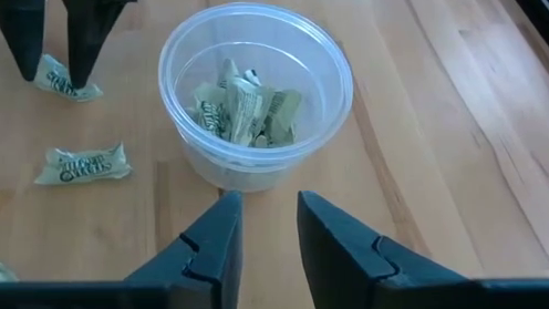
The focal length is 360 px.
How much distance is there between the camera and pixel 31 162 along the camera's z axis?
0.229 meters

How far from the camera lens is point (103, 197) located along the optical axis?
0.750 feet

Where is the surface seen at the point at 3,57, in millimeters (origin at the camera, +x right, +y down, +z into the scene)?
(-211, -76, 261)

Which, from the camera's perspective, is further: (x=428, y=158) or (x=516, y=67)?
(x=516, y=67)

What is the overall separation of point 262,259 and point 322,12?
24.5 cm

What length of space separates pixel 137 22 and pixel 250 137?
16.9cm

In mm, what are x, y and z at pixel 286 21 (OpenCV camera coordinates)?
(7, -81, 220)

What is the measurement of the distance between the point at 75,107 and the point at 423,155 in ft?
0.887

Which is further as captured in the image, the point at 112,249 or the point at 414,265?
the point at 112,249

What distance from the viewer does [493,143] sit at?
31.7cm

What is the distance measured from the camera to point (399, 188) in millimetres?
278

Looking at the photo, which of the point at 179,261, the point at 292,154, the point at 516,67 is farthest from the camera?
the point at 516,67

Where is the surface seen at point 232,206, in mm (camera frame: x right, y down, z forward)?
(-11, 13, 93)

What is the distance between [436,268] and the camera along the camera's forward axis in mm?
64

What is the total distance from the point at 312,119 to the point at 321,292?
0.151 meters

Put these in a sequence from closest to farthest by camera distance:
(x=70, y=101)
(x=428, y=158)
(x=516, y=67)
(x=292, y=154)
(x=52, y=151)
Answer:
(x=292, y=154), (x=52, y=151), (x=70, y=101), (x=428, y=158), (x=516, y=67)

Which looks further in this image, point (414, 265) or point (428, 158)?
point (428, 158)

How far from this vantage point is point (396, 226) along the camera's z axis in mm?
263

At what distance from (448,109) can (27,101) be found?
1.120 feet

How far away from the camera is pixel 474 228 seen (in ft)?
0.902

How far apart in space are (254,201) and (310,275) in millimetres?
157

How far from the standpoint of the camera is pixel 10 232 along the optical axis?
0.679 feet

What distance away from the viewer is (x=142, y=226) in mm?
226
